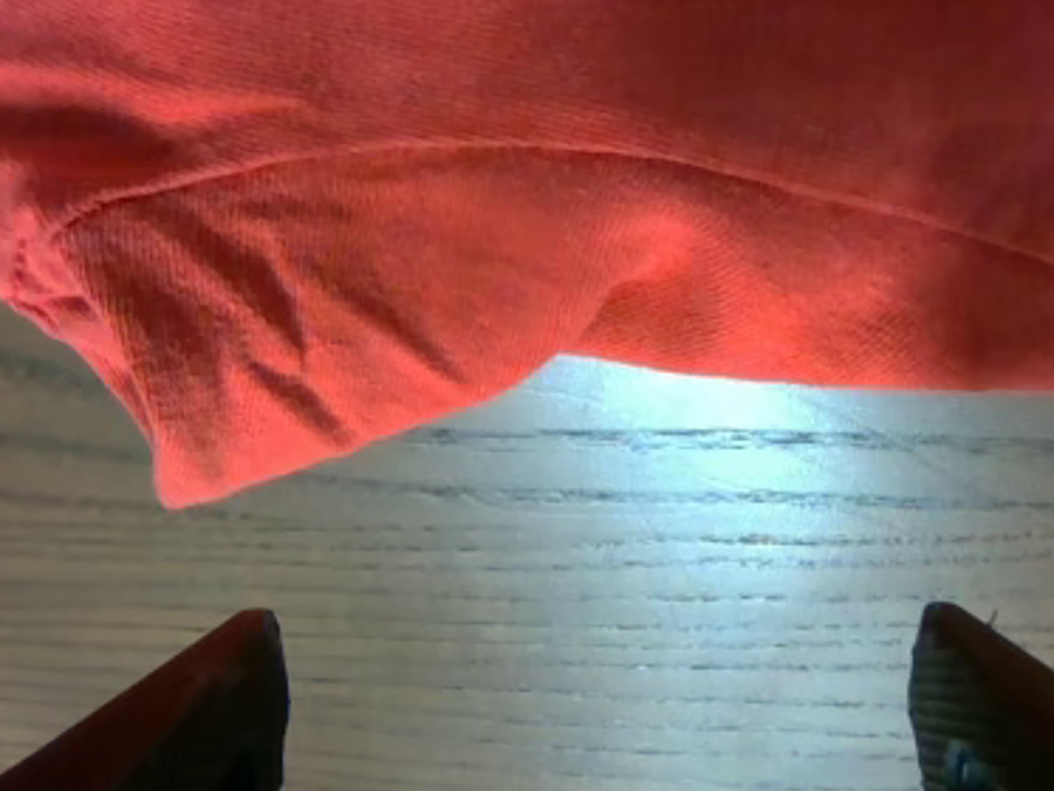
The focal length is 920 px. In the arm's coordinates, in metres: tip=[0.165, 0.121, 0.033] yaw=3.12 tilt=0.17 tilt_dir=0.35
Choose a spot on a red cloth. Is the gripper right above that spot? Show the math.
Red cloth: at (365, 122)
Going straight down, the gripper lands at: (645, 423)
Error right in the picture ≈ -0.034 m
Error up in the picture ≈ 0.047 m
Picture right, in the arm's axes = (cos(yaw), sin(yaw)) = (cos(3.12), sin(3.12)) = (-1.000, 0.022)
Picture up, in the arm's axes = (-sin(yaw), cos(yaw)) = (-0.022, -1.000)
Move = error right * picture right + error up * picture up = -0.034 * (-1.000, 0.022) + 0.047 * (-0.022, -1.000) = (0.033, -0.048) m
Goal = tip + move = (0.165, 0.121) + (0.033, -0.048) = (0.198, 0.073) m
Distance to move = sqrt(0.033^2 + (-0.048)^2) = 0.058 m
Lined up (within 0.02 m)? 0.058 >= 0.02, so no
